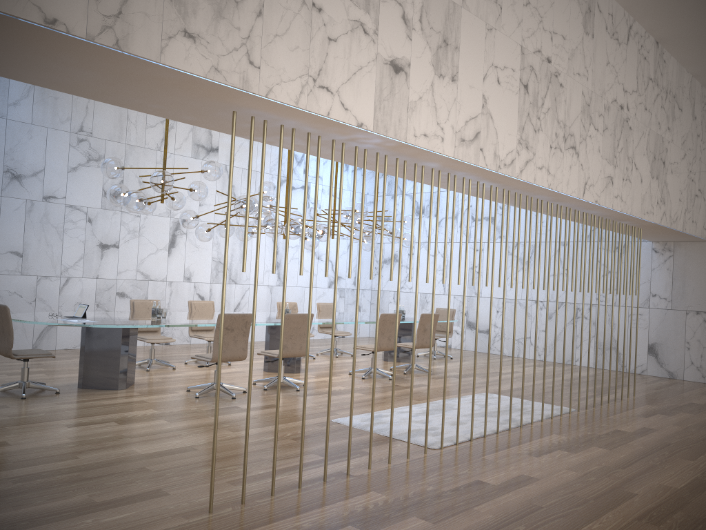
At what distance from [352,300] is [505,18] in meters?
10.8

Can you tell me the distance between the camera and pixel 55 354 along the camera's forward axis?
9946mm

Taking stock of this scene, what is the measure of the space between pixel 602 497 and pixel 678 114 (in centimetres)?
698

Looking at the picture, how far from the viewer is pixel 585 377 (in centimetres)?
1060

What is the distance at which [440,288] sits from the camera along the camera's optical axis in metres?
14.7

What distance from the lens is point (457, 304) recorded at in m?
14.4

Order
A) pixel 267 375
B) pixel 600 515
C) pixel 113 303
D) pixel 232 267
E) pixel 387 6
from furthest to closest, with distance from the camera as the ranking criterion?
pixel 232 267, pixel 113 303, pixel 267 375, pixel 387 6, pixel 600 515

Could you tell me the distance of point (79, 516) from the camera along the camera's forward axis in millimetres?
3543

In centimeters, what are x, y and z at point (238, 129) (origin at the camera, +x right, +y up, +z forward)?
(-83, 98, 443)

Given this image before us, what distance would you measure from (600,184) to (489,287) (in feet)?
22.3

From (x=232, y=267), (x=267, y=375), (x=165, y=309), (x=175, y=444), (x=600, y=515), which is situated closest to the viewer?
(x=600, y=515)

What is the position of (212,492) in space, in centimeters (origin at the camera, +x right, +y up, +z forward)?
(-85, -137, 370)

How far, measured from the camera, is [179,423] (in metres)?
5.85

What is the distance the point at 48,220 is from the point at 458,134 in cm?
802

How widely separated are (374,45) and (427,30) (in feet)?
2.15

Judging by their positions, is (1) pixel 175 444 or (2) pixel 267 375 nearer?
(1) pixel 175 444

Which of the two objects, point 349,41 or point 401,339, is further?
point 401,339

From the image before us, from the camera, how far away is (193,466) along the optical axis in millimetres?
4582

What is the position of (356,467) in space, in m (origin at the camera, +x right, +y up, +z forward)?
(0.03, -1.58, 4.77)

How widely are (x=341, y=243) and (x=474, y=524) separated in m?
11.9

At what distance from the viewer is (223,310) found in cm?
373

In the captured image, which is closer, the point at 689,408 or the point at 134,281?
the point at 689,408

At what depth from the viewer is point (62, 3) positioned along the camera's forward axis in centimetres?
276
